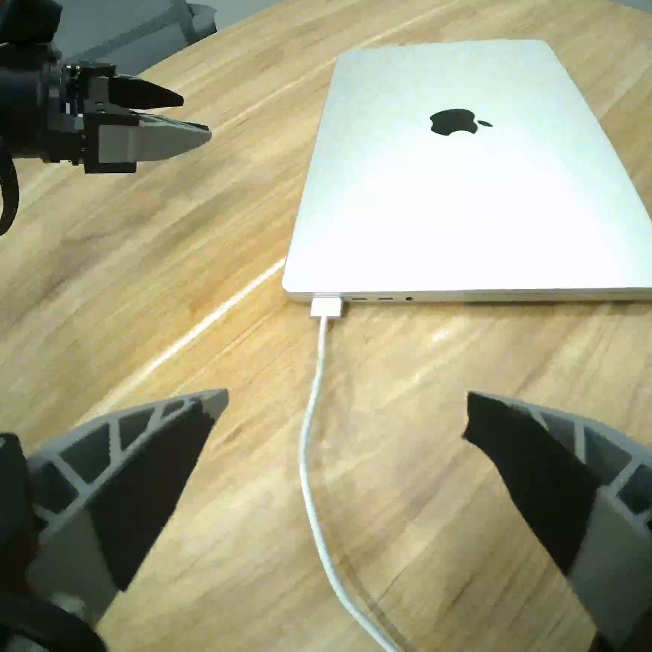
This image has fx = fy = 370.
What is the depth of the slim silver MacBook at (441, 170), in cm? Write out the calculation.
Physical size ~ 21.8 cm
Opposite edges: (307, 172), (624, 169)
Size in the image = sqrt((624 - 307)**2 + (172 - 169)**2) = 317 px
Distance from the camera = focal length * physical size / size in the image = 370 * 21.8 / 317 = 25.4 cm
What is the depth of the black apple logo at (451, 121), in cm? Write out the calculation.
Physical size ~ 3.4 cm
Opposite edges: (431, 123), (475, 120)
Size in the image = sqrt((475 - 431)**2 + (123 - 120)**2) = 44 px
Distance from the camera = focal length * physical size / size in the image = 370 * 3.4 / 44 = 28.6 cm
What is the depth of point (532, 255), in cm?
19.4
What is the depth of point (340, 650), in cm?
12.5
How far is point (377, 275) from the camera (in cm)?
20.5
